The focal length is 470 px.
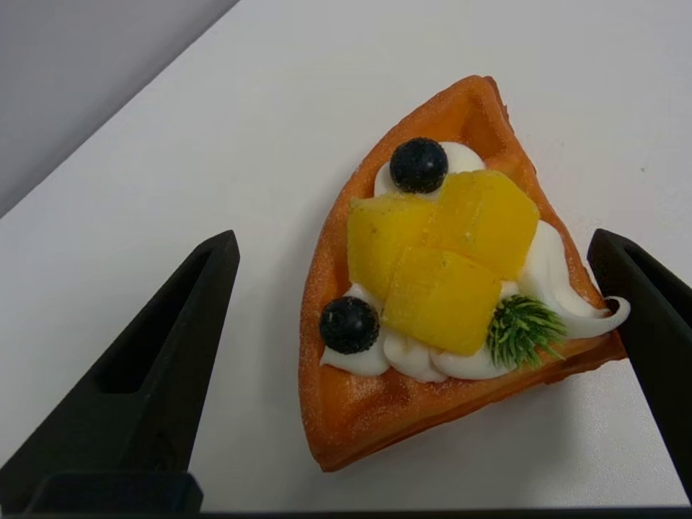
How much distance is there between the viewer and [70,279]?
0.579 feet

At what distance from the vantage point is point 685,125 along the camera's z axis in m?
0.148

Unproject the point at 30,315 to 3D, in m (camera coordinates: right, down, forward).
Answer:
(-0.113, 0.020, 0.175)

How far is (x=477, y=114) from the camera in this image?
11.5 centimetres

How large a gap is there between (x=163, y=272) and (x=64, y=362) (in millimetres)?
46

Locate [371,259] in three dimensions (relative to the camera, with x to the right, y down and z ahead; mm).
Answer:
(6, 0, 96)

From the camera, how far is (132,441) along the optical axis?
0.067m

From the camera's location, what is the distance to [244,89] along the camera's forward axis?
185 millimetres

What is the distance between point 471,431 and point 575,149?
0.100 meters

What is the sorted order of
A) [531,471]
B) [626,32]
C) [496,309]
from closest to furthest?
1. [496,309]
2. [531,471]
3. [626,32]

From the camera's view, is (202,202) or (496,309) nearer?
(496,309)

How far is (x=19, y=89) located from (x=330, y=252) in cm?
12.9

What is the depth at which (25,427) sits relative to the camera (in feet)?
0.537

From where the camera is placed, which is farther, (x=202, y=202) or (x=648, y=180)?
(x=202, y=202)

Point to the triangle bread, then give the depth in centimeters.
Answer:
[422,288], 9.0 centimeters

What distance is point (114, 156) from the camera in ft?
0.614

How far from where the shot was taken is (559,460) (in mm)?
130

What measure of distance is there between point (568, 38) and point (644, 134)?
46mm
